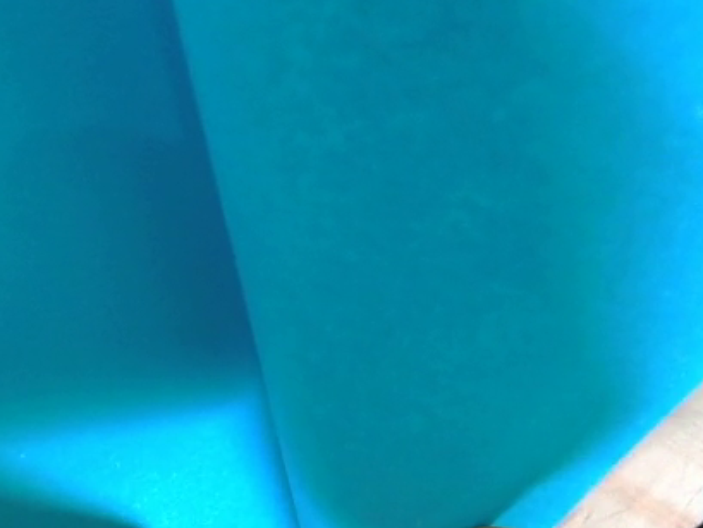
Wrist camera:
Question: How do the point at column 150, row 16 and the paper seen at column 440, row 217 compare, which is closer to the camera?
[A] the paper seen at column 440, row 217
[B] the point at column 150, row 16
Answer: B

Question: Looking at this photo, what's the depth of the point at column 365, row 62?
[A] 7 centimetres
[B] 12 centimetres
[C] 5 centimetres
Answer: A

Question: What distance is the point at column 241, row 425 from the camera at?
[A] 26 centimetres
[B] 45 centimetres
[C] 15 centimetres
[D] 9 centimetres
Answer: D

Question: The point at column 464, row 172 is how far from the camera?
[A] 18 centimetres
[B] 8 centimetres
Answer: B

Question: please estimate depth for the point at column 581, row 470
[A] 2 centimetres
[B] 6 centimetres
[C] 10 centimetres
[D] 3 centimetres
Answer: C

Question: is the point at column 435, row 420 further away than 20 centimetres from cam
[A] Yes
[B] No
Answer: B

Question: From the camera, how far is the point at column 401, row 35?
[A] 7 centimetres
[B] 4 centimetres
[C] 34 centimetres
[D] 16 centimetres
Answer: A

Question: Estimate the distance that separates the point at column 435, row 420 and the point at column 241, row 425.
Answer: 3 centimetres.

